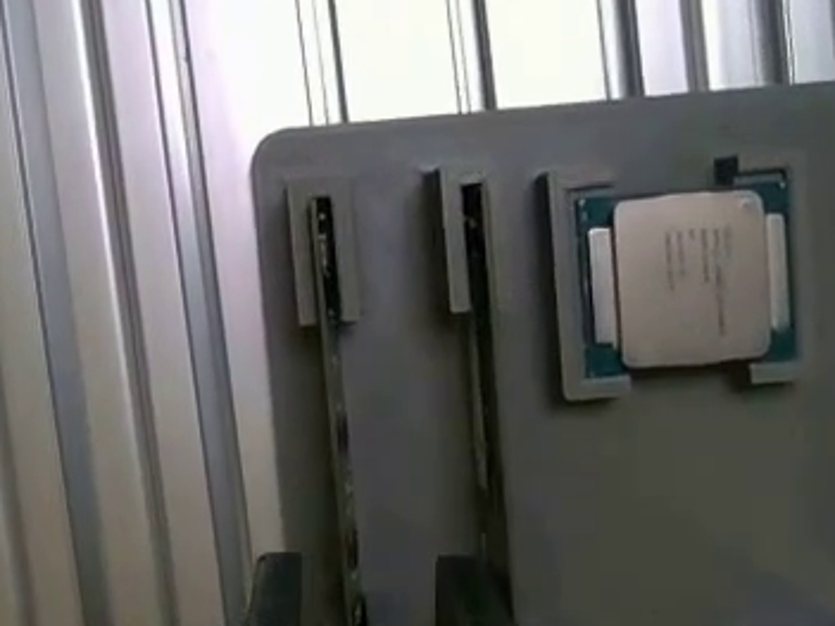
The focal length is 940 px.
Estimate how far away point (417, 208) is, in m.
0.245
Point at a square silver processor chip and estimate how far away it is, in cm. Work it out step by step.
Position in the image: (688, 251)
Opposite edges: (686, 193), (698, 364)
Apparent span = sqrt((698 - 686)^2 + (364 - 193)^2) = 171 px
True span: about 4.2 cm
Depth = focal length * true span / apparent span = 940 * 4.2 / 171 = 23.1 cm
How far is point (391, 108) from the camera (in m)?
0.251
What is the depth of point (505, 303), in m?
0.244
